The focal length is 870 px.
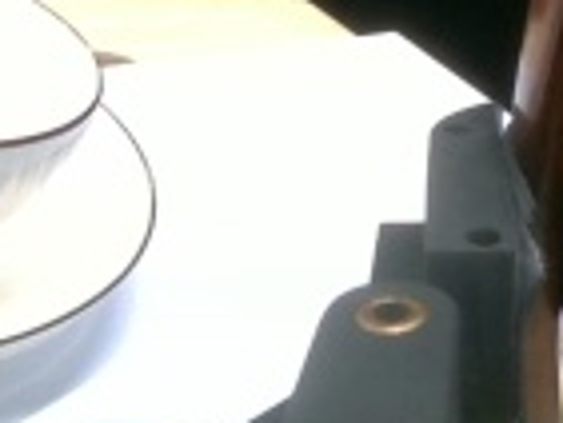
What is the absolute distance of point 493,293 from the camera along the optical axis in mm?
78

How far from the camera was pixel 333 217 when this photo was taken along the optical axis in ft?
1.39

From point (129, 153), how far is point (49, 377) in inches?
3.60

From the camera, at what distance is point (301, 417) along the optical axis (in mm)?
62

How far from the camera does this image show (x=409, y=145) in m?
0.52

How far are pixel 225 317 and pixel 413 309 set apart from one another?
0.27 m

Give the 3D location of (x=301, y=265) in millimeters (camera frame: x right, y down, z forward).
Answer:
(10, 23, 383)

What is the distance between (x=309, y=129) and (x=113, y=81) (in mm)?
107

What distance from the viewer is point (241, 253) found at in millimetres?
375

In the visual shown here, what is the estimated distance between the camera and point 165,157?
412 mm

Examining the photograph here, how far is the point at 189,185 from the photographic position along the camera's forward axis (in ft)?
1.31

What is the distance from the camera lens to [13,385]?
0.933 feet

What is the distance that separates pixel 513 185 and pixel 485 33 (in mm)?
1395

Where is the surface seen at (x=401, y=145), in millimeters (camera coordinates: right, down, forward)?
(72, -40, 515)

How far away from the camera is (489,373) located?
0.08 m

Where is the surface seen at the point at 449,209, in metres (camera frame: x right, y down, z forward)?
(0.017, 0.000, 0.085)

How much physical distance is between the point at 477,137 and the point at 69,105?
0.22 meters
